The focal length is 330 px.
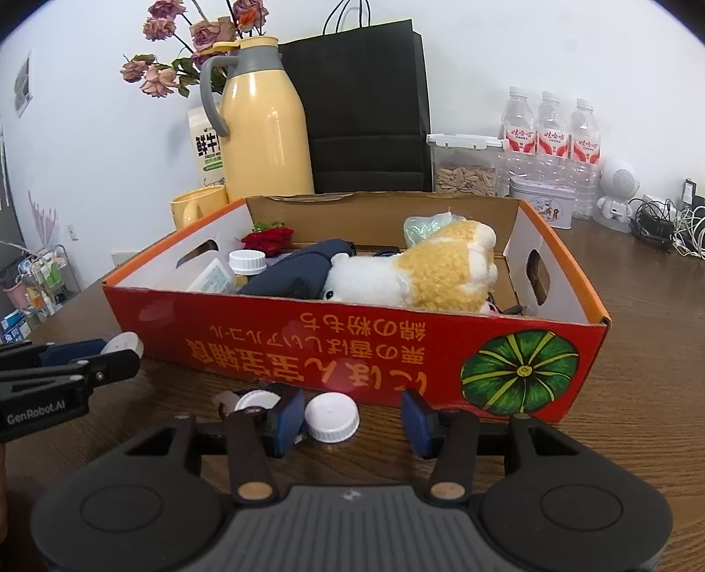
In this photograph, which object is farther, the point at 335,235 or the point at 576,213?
the point at 576,213

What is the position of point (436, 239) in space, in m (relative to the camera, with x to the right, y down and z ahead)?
(0.054, -0.050, 0.203)

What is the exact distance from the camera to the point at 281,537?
43 millimetres

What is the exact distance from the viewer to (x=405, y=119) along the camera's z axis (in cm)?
44.1

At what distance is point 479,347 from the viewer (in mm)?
139

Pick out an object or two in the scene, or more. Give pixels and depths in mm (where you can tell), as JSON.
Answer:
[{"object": "seed container", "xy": [467, 167], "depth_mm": 439}, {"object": "white bottle cap", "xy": [332, 416], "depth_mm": 169}, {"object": "black band", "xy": [218, 408]}, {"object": "red rose", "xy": [269, 240], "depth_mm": 351}, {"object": "navy pouch", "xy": [300, 269], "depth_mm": 230}, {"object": "plush toy", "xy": [432, 273], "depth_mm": 180}]

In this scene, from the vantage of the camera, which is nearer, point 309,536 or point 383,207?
point 309,536

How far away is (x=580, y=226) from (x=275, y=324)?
0.531 m

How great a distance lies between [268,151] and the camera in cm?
41.4

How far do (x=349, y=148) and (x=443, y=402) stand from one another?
1.559ft

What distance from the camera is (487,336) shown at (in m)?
0.135

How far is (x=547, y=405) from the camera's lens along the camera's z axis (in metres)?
0.149

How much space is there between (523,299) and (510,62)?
0.492 metres

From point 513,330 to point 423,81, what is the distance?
0.485m

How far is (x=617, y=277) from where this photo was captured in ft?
0.970

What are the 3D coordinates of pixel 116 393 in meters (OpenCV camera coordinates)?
(-0.186, 0.060, 0.204)

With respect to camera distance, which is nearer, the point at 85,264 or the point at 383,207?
the point at 383,207

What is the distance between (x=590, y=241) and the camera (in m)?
0.390
